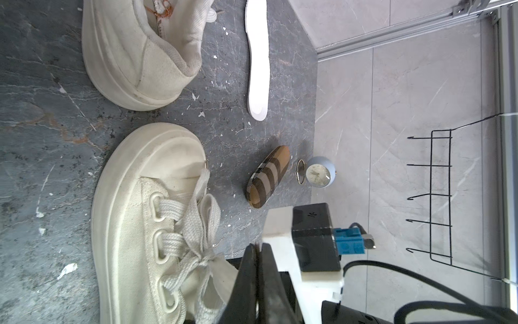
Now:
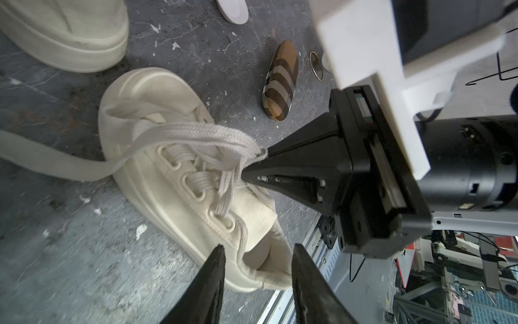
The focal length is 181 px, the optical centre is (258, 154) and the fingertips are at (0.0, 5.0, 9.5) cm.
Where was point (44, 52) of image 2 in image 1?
[104, 85]
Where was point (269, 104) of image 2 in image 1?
[252, 190]
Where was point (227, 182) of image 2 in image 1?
[192, 262]
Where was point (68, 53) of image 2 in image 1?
[121, 95]
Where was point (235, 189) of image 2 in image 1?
[194, 271]
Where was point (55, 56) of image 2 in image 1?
[110, 91]
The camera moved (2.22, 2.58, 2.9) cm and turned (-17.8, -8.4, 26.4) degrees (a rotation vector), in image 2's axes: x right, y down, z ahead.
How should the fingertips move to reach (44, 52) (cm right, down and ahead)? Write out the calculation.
In image 1: (104, 85)
Lens distortion: small
With the camera's turn undone = (104, 85) rotated by (17.8, 8.4, -26.4) degrees = (106, 101)
Disparity in x = 106 − 44 = 62 px
Pixels from centre = 106 − 258 = -152 px
Depth = (focal length × move right − pixels from centre × move ahead) ÷ disparity = (181 × 2.22 − (-152) × 2.9) ÷ 62 = (401.82 − (-440.8)) ÷ 62 = 842.62 ÷ 62 = 13.6 cm
Right of the camera ≈ -16.1 cm
Down from the camera ≈ -7.2 cm
From the fingertips = (right, down, depth) − fingertips = (-16.1, -7.2, 13.6) − (0.0, 5.0, 9.5) = (-16.1, -12.2, 4.1) cm
Between the fingers? no
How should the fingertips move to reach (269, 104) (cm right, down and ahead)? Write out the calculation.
In image 1: (252, 190)
Lens distortion: small, but non-square pixels can throw off triangulation
Depth ≈ 29.7 cm
Right of the camera ≈ 1.8 cm
Down from the camera ≈ -7.7 cm
From the fingertips = (right, down, depth) − fingertips = (1.8, -7.7, 29.7) − (0.0, 5.0, 9.5) = (1.8, -12.7, 20.2) cm
Between the fingers? no
